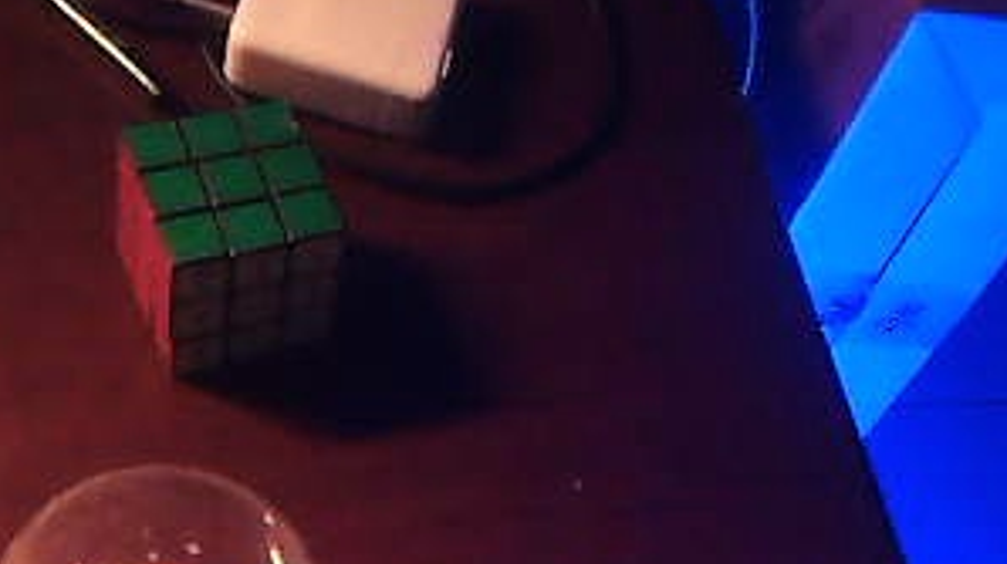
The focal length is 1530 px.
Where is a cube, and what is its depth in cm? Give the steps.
Location: (228, 227)
Endpoints: (196, 115), (263, 353)
Apparent size = √((263 − 196)² + (353 − 115)²) = 247 px
Physical size ≈ 7.9 cm
Distance = focal length × physical size ÷ apparent size = 1530 × 7.9 ÷ 247 = 48.9 cm
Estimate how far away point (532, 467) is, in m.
0.519
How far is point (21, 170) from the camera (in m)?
0.549
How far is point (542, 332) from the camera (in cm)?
54.8
